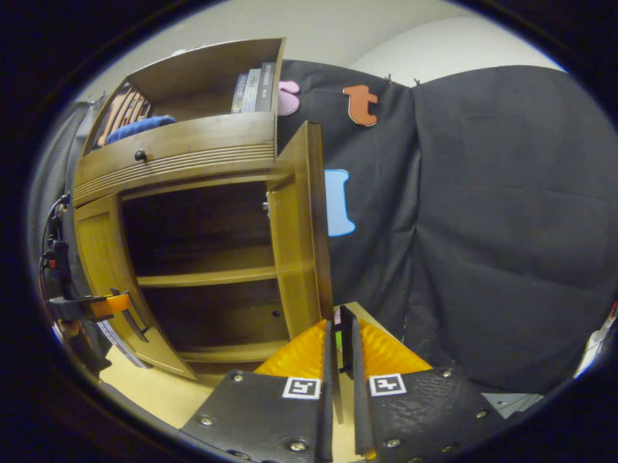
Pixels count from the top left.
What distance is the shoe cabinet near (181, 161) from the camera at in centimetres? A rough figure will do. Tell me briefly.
The shoe cabinet near (181, 161) sits about 31 centimeters away.

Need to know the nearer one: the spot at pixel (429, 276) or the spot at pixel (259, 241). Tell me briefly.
It looks like the spot at pixel (259, 241) is nearer.

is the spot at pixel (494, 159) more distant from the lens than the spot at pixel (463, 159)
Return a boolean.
false

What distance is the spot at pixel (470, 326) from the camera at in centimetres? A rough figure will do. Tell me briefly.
It's about 64 centimeters away.

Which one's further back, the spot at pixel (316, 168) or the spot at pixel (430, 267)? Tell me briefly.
I think the spot at pixel (430, 267).

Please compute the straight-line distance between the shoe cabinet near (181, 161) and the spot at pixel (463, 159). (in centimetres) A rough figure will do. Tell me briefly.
Straight line: 93 centimeters.

